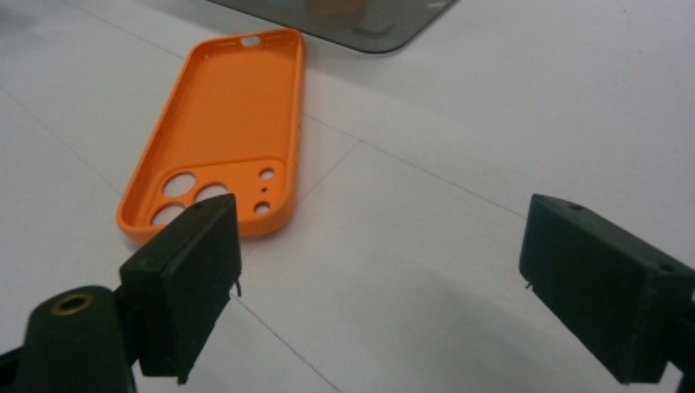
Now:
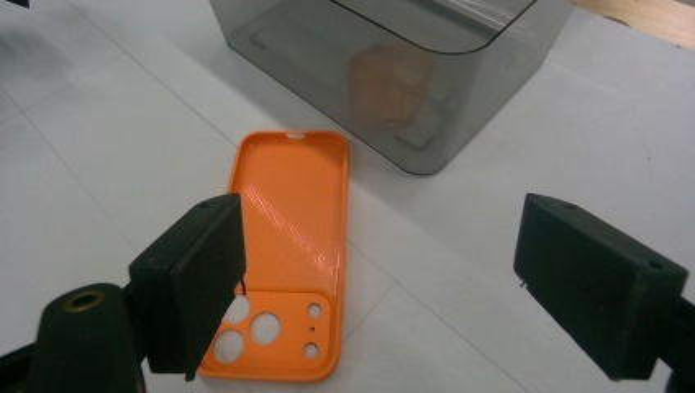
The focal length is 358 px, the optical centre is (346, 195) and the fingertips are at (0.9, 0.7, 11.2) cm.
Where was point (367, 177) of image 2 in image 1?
[325, 64]
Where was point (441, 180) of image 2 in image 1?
[405, 56]
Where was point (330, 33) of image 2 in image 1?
out of view
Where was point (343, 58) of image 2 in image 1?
out of view
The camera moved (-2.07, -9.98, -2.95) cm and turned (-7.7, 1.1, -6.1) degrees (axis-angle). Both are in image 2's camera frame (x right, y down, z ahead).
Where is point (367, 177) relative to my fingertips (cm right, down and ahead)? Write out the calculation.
Match in image 1: (325, 64)
Lens distortion: small
With the camera's turn undone = (325, 64) rotated by (7.7, -1.1, 6.1) degrees = (334, 4)
Disparity in y = 4 - 177 = -173 px
Pixels from centre = 4 - 195 = -191 px
Depth = (focal length * move down - pixels from centre * move ahead) / disparity = (358 * (-9.98) - (-191) * (-2.95)) / (-173) = (-3572.84 - 563.45) / (-173) = -4136.29 / (-173) = 23.9 cm
Right of the camera = (x - centre x) * depth / focal length = (367 - 346) * 23.9 / 358 = 1.4 cm
Down from the camera = (y - centre y) * depth / focal length = (177 - 195) * 23.9 / 358 = -1.2 cm
From the fingertips = (right, down, depth) - fingertips = (1.4, -1.2, 23.9) - (0.9, 0.7, 11.2) = (0.5, -1.9, 12.7) cm
Is that point where the fingertips would close? no
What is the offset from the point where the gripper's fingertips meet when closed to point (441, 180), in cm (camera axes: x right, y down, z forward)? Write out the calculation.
Match in image 1: (405, 56)
Lens distortion: small
With the camera's turn undone = (405, 56) rotated by (7.7, -1.1, 6.1) degrees = (419, 5)
Disparity in y = 5 - 180 = -175 px
Pixels from centre = 5 - 195 = -190 px
Depth = (focal length * move down - pixels from centre * move ahead) / disparity = (358 * (-9.98) - (-190) * (-2.95)) / (-175) = (-3572.84 - 560.5) / (-175) = -4133.34 / (-175) = 23.6 cm
Right of the camera = (x - centre x) * depth / focal length = (441 - 346) * 23.6 / 358 = 6.3 cm
Down from the camera = (y - centre y) * depth / focal length = (180 - 195) * 23.6 / 358 = -1.0 cm
From the fingertips = (right, down, depth) - fingertips = (6.3, -1.0, 23.6) - (0.9, 0.7, 11.2) = (5.4, -1.7, 12.4) cm
Is that point where the fingertips would close? no
